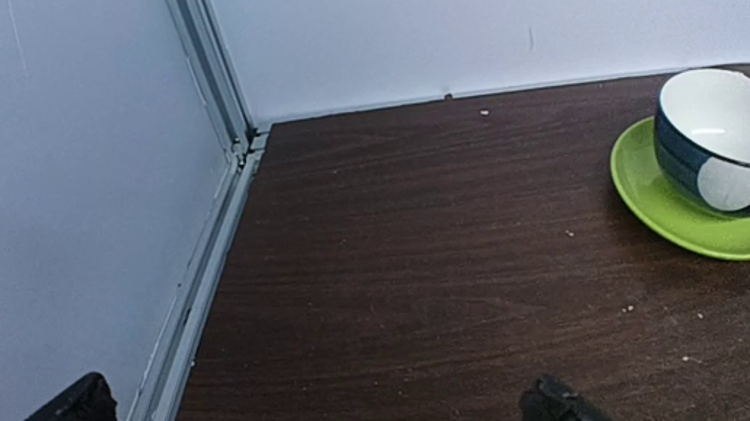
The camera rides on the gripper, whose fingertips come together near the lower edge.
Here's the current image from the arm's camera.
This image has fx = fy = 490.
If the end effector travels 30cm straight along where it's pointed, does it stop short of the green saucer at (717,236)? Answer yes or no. no
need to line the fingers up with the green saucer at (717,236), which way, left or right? right
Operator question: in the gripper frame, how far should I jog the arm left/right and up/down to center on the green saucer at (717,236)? right: 24.2cm; down: 5.0cm
